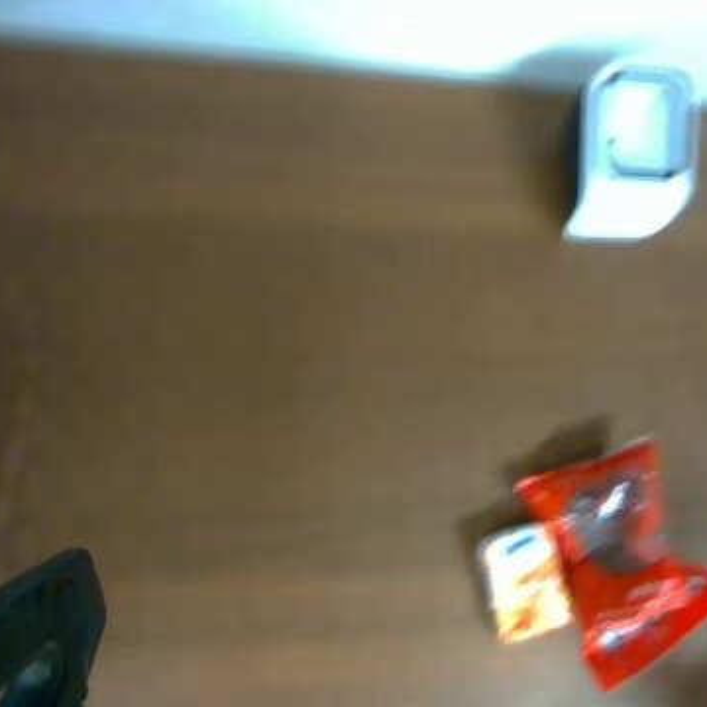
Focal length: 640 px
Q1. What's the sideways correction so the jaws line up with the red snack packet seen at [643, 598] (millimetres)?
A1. right 157 millimetres

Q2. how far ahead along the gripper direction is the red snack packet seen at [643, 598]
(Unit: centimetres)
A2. 25.7 centimetres

